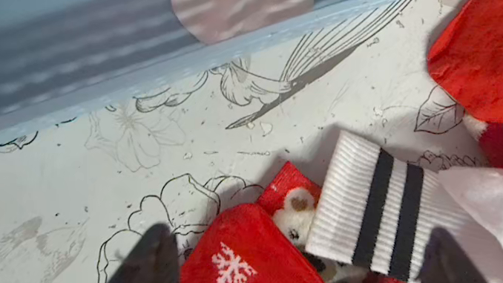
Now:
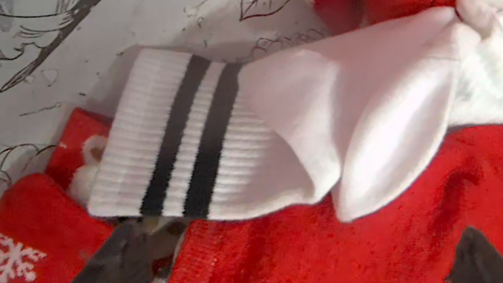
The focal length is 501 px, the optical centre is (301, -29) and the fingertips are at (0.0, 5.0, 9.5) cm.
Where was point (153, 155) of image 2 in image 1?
[358, 218]
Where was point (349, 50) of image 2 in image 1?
out of view
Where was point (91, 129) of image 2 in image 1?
[298, 182]
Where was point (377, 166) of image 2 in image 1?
out of view
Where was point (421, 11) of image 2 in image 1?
out of view
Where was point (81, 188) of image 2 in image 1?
[282, 226]
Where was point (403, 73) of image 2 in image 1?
out of view
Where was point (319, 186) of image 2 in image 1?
out of view
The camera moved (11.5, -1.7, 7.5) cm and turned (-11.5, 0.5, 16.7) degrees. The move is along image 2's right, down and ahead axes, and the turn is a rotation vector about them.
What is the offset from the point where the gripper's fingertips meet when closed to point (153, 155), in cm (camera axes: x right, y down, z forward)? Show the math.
In image 1: (358, 218)
Lens distortion: small
Without the rotation = (358, 218) rotated by (11.5, -0.5, -16.7) degrees = (400, 80)
Shift in x = 400 - 153 = 247 px
Pixels from centre = 400 - 301 = 99 px
Depth = (focal length * move right - pixels from centre * move ahead) / shift = (501 * 11.5 - 99 * 7.5) / 247 = (5761.5 - 742.5) / 247 = 5019 / 247 = 20.3 cm
Right of the camera ~ -6.0 cm
Down from the camera ~ 7.0 cm
Offset = (right, down, depth) - fingertips = (-6.0, 7.0, 20.3) - (0.0, 5.0, 9.5) = (-6.0, 2.0, 10.8) cm
Is that point where the fingertips would close? no
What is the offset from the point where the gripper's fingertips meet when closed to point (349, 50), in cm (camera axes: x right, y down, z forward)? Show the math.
In image 1: out of view, so can't triangulate
Estimated depth ~ 20.3 cm
Right of the camera ~ 2.0 cm
Down from the camera ~ 3.0 cm
Offset = (right, down, depth) - fingertips = (2.0, 3.0, 20.3) - (0.0, 5.0, 9.5) = (2.0, -2.0, 10.8) cm
Is that point where the fingertips would close? no
